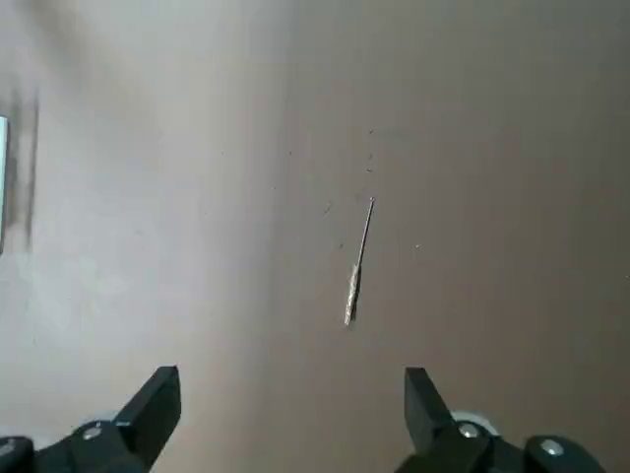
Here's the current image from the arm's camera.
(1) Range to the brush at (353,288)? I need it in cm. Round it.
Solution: 58 cm
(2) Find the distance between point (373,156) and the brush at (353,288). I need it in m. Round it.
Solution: 0.20 m
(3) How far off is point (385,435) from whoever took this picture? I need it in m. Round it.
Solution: 0.60 m
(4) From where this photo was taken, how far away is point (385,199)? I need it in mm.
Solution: 569 mm
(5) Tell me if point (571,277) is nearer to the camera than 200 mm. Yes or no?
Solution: No
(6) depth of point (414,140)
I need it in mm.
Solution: 558 mm
